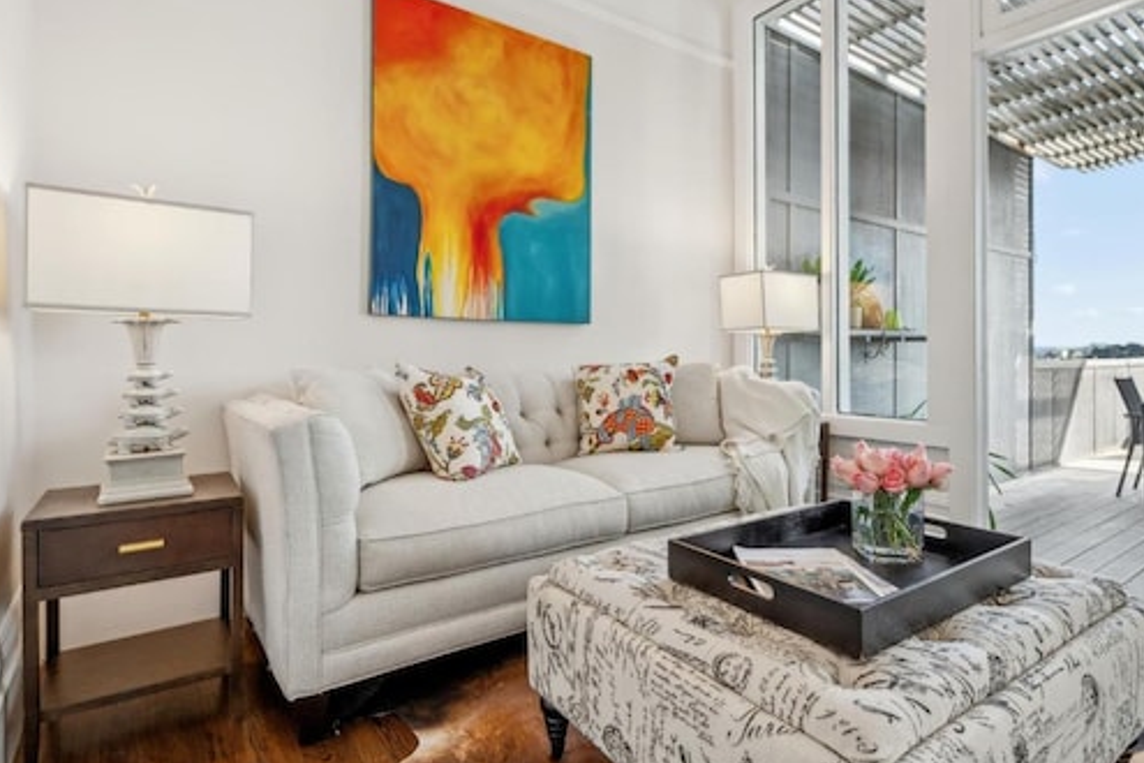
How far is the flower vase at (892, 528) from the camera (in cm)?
143.8
